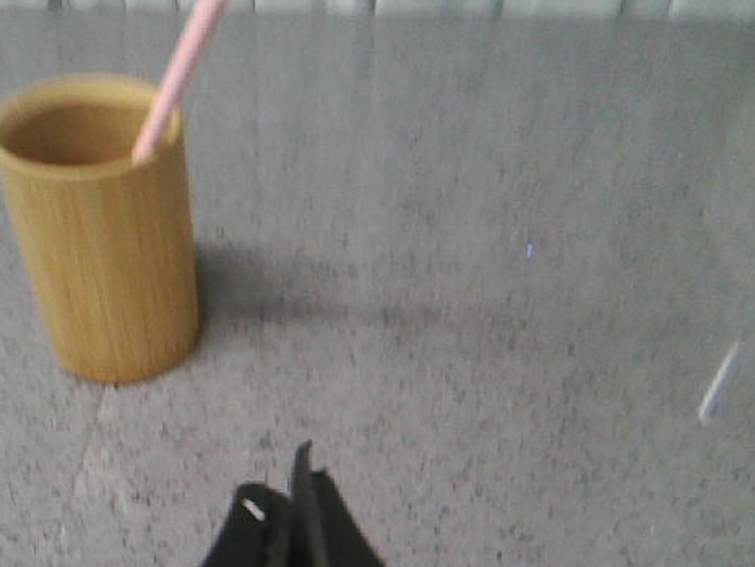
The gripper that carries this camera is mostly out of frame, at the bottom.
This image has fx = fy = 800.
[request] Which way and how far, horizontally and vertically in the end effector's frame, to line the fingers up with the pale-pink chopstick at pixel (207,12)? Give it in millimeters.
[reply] Move the gripper 27 mm to the left and 74 mm up.
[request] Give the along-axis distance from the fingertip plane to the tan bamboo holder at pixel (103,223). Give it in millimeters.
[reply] Approximately 227 mm.
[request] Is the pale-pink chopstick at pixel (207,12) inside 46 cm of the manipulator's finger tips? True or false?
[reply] True
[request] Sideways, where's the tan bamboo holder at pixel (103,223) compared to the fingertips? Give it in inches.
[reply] My estimate is 3.0 in to the left.
